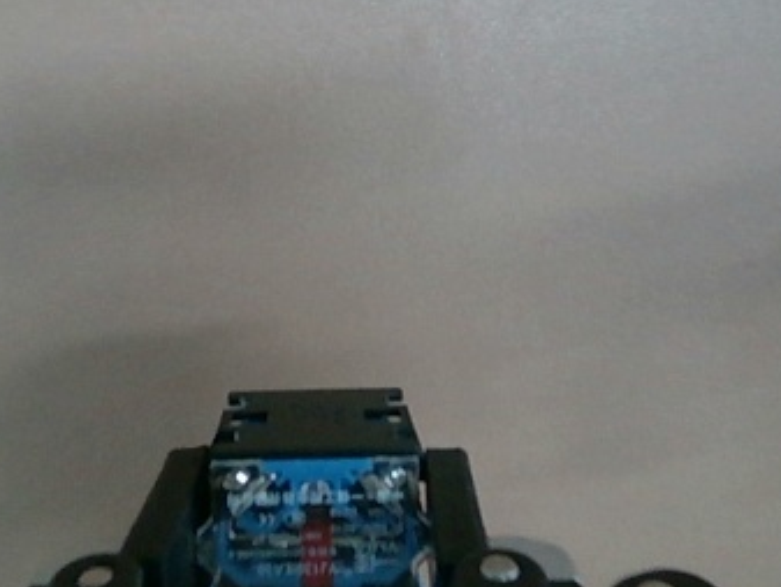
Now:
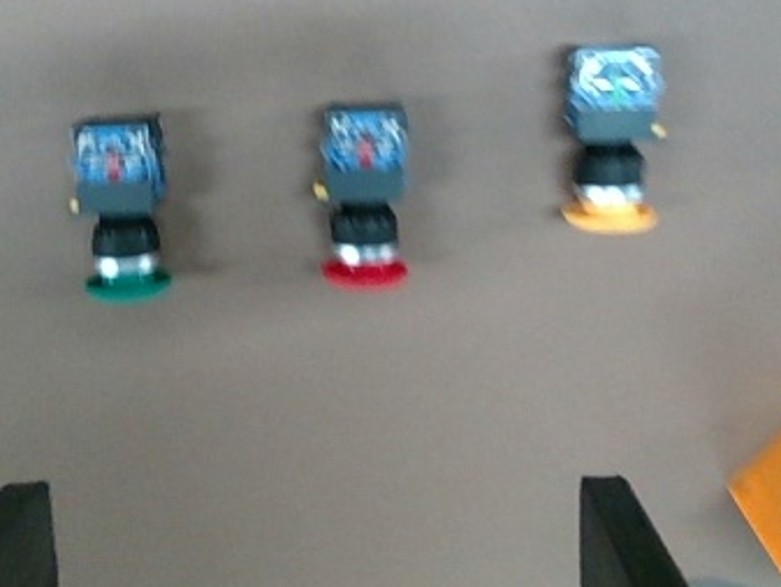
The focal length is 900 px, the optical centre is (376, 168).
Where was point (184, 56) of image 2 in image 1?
[646, 177]
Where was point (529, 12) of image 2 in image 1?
out of view
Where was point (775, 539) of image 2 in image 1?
out of view
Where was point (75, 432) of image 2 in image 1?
out of view
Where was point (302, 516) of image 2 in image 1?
out of view
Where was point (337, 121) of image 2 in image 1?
out of view
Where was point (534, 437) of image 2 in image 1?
out of view
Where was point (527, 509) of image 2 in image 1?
out of view
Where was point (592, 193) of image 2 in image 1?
out of view
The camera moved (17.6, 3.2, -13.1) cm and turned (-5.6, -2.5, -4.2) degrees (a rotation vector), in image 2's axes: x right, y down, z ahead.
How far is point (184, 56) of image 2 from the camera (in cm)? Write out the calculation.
In image 1: (646, 177)
Lens distortion: small
Without the rotation = (646, 177) rotated by (5.6, 2.5, 4.2) degrees = (692, 110)
Disparity in x = 692 - 184 = 508 px
Pixels from centre = 692 - 376 = 316 px
Depth = (focal length × move right - pixels from centre × move ahead) / disparity = (900 × 17.6 - 316 × (-13.1)) / 508 = (15840 - (-4139.6)) / 508 = 19979.6 / 508 = 39.3 cm
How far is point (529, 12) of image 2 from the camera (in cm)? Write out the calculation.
In image 1: out of view, so can't triangulate
Depth ≈ 38.6 cm
